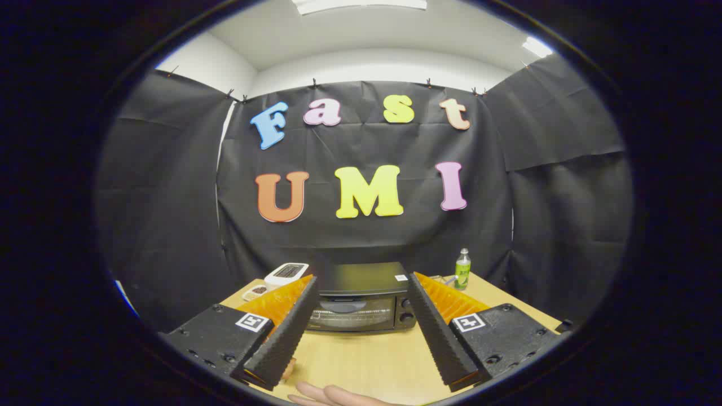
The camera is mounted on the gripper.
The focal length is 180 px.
Prompt: Now determine: the toaster oven at <361, 304> or point <487, 199>, which is farther from the camera?
A. the toaster oven at <361, 304>
B. point <487, 199>
Response: B. point <487, 199>

Prompt: From the camera, how far is point <436, 150>?
A. 70.2in
B. 20.4in
C. 37.9in
D. 11.0in
Response: C. 37.9in

Prompt: How far from the camera would you say point <289, 159> is?
A. 26.5in
B. 55.3in
C. 18.4in
D. 38.3in
Response: D. 38.3in

Prompt: how much farther is point <424, 76> compared to point <484, 277>
A. 6.1in
B. 3.5in
Response: A. 6.1in

Prompt: please estimate depth for point <383, 126>
A. 24.9in
B. 60.8in
C. 38.9in
Response: C. 38.9in

Prompt: How long would a straight line from point <336, 98> to the toaster oven at <361, 304> be?
A. 24.0in
B. 11.5in
C. 50.3in
Response: C. 50.3in

